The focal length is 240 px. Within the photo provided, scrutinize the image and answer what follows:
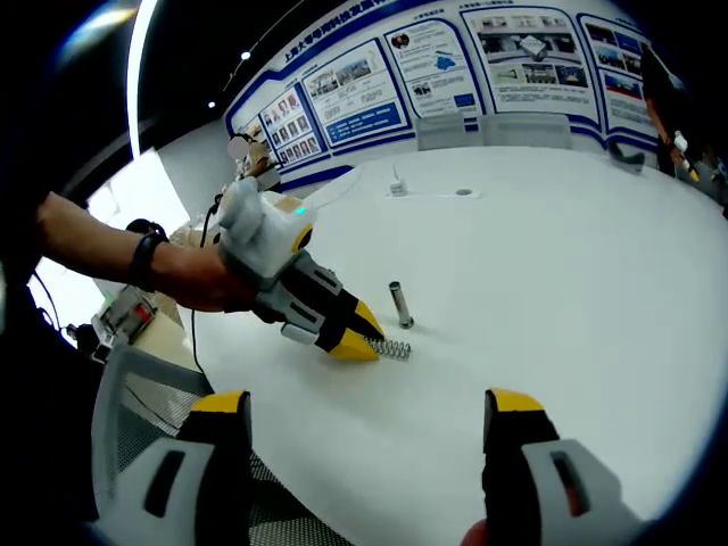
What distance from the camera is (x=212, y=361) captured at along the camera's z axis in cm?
32.3

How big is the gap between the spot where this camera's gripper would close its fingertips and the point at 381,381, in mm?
98

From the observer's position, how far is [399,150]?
7.382 feet

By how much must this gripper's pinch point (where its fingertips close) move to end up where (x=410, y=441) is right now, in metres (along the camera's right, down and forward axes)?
(0.029, 0.068, 0.036)

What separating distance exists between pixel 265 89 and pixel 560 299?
405.0cm

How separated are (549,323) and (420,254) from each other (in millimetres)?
217

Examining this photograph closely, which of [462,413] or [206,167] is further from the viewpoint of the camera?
[206,167]

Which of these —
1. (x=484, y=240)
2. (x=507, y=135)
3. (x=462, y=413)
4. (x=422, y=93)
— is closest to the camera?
(x=462, y=413)

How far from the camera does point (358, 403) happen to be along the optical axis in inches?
8.09

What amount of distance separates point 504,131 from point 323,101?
2379mm

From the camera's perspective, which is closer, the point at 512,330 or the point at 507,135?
the point at 512,330

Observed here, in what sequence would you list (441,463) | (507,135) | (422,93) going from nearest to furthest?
(441,463), (507,135), (422,93)

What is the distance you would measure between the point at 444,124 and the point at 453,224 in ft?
5.89

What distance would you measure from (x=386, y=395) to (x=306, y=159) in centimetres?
352.6

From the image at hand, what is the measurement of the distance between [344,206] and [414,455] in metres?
0.64

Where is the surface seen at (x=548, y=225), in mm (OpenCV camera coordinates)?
(297, -92, 305)

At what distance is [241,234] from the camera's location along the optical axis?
14.9 cm

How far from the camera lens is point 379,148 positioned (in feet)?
7.75

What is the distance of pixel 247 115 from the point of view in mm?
3005

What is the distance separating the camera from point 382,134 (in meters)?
2.21

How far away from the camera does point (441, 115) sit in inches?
63.27

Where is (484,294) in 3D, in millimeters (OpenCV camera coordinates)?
(134, 14, 256)

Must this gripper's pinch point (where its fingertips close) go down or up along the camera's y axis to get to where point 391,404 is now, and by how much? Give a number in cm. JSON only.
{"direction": "down", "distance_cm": 4.8}

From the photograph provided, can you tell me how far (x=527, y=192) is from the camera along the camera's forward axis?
40.9 cm

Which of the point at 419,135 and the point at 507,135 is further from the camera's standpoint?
the point at 419,135

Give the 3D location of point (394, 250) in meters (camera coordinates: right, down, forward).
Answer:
(0.042, -0.051, 0.391)

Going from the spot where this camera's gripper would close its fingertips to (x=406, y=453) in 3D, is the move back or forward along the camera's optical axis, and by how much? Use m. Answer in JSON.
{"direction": "forward", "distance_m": 0.028}
